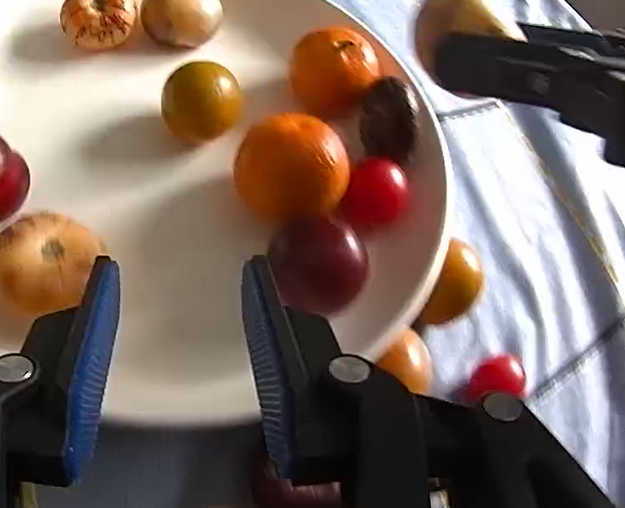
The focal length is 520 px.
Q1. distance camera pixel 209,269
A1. Approx. 8.1 inches.

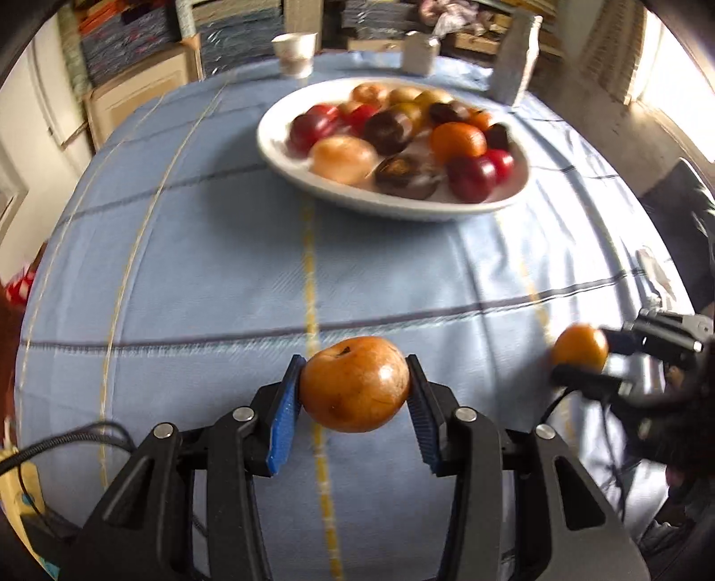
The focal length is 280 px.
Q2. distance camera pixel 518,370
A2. Approx. 5.7 inches.

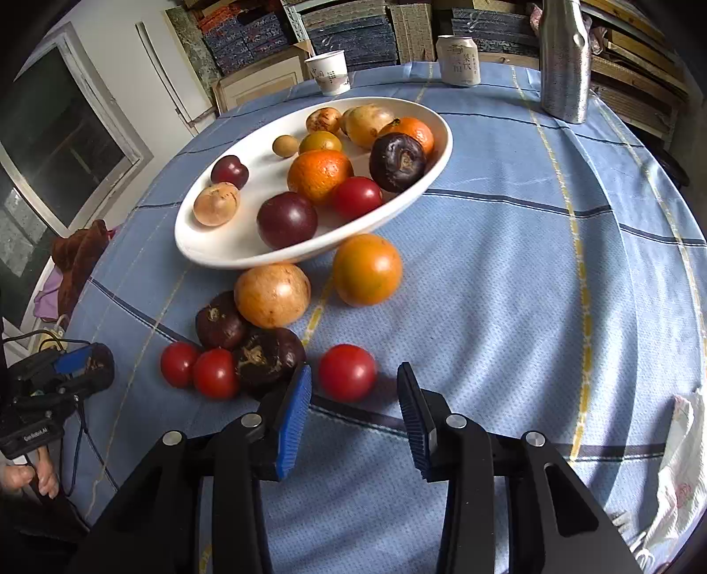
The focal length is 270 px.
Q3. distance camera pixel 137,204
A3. Approx. 15.2 inches.

